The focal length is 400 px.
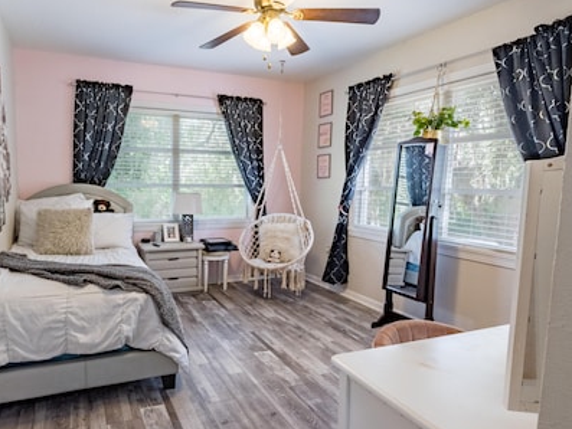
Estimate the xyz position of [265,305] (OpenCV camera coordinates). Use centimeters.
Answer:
(-23, 92, 398)

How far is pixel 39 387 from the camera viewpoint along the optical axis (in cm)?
189

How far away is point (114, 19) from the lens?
9.75 feet

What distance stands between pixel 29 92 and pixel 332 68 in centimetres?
320

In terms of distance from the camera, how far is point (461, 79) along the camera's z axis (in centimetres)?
340

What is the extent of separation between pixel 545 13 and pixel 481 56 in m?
0.45

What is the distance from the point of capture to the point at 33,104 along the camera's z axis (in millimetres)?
3634

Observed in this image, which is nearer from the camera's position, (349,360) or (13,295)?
(349,360)

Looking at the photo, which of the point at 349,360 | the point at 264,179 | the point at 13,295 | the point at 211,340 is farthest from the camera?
the point at 264,179

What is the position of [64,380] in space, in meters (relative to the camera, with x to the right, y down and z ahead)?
(-1.21, 0.90, 1.95)

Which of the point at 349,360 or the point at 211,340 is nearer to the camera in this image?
the point at 349,360

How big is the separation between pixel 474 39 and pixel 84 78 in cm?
353

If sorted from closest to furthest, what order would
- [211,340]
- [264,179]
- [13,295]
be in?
[13,295]
[211,340]
[264,179]

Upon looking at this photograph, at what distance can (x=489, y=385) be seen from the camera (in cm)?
99

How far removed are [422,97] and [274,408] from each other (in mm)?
2853

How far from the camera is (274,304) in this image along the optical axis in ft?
13.3

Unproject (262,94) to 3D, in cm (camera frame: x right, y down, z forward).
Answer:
(-33, -148, 492)

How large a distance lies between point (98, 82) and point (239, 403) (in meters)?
3.44

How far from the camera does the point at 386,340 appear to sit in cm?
165

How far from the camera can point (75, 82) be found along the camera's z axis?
3.81 metres

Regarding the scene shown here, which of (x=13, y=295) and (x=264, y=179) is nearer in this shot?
(x=13, y=295)

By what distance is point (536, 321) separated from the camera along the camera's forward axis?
86cm

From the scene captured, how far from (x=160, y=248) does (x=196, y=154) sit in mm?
1257
